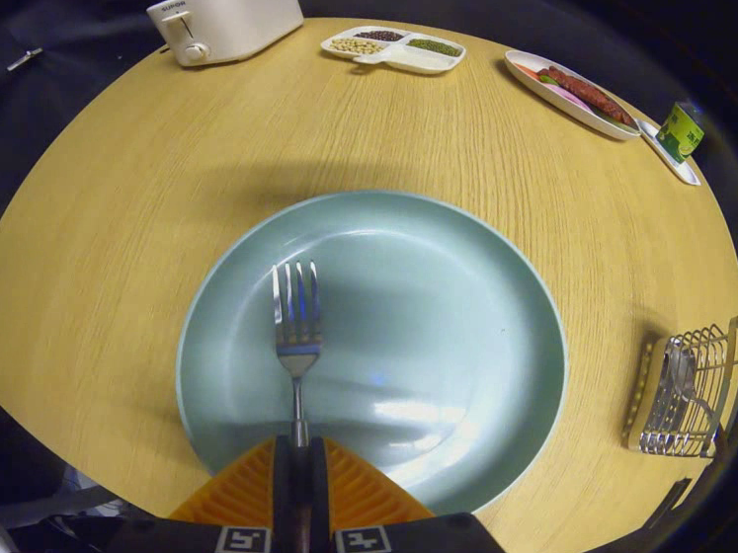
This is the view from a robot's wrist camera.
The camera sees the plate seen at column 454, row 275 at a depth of 0.186 meters.
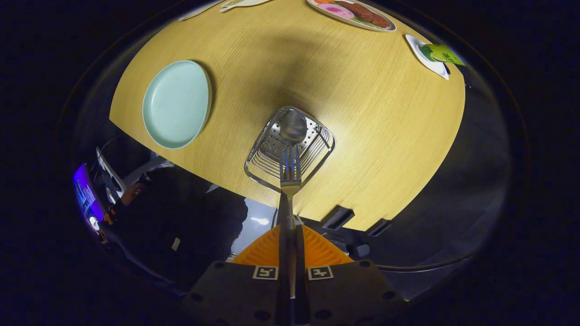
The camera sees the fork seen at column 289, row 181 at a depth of 0.169 meters.
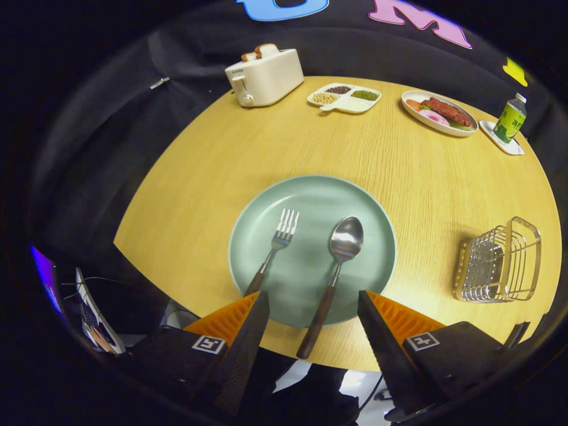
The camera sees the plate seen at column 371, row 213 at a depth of 0.222 meters.
